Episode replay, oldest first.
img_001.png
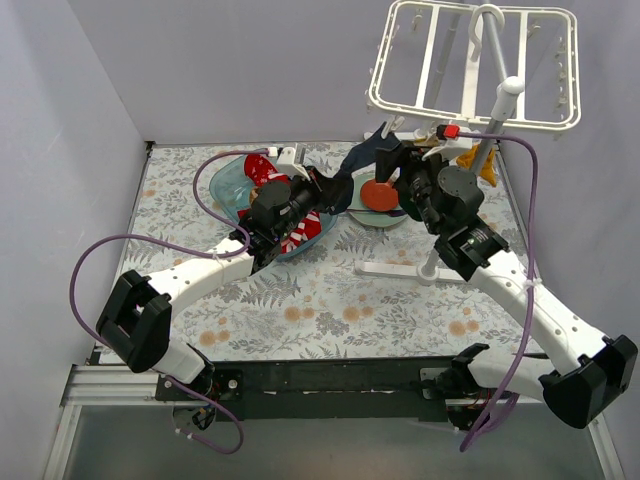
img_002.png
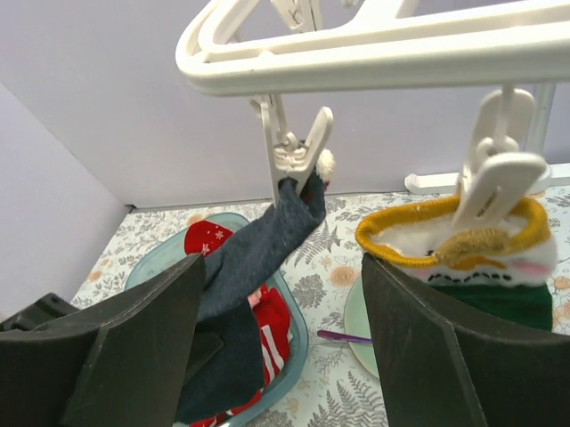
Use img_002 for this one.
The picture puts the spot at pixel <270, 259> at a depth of 16.0 cm.
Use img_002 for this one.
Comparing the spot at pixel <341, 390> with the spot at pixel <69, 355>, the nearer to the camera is the spot at pixel <69, 355>.
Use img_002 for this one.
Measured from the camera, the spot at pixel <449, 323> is 7.6 cm away.
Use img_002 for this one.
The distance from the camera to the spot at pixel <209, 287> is 20.4 cm.
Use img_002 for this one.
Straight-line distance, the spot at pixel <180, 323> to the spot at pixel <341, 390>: 40.3 cm.
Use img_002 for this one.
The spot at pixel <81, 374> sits 6.1 cm from the camera.
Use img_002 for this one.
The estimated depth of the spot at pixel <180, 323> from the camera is 11.6 cm.
